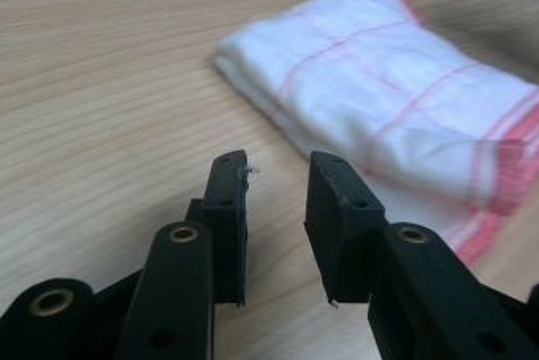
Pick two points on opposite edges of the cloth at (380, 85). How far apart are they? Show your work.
True size: about 13.1 cm
Endpoints: (285, 12), (522, 195)
Size in pixels = sqrt((522 - 285)^2 + (195 - 12)^2) = 299 px
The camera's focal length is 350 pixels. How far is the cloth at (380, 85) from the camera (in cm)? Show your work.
Depth = focal length * true size / size in pixels = 350 * 13.1 / 299 = 15.3 cm
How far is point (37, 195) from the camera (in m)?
0.12
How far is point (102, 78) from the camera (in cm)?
15.2
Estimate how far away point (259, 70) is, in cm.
15.3
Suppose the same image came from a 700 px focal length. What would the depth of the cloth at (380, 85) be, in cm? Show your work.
Depth = focal length * true size / size in pixels = 700 * 13.1 / 299 = 30.7 cm
